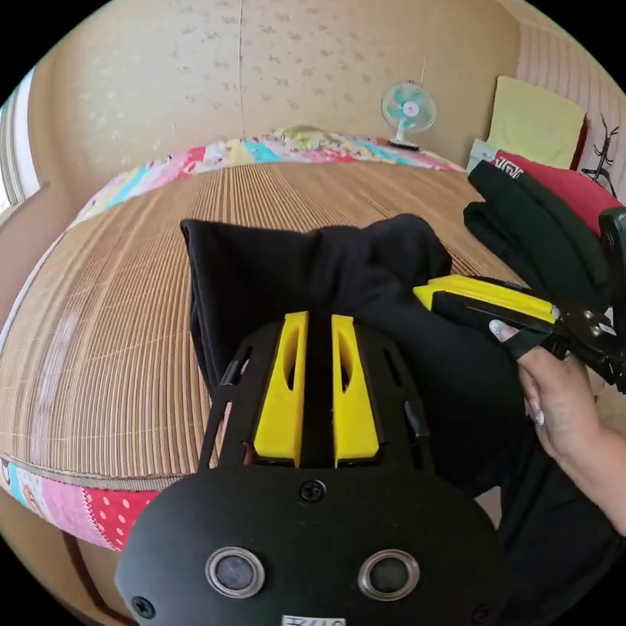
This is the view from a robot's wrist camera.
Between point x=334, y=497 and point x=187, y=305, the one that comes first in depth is point x=334, y=497.
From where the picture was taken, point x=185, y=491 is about 4 cm away.
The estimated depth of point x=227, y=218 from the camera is 48 cm.
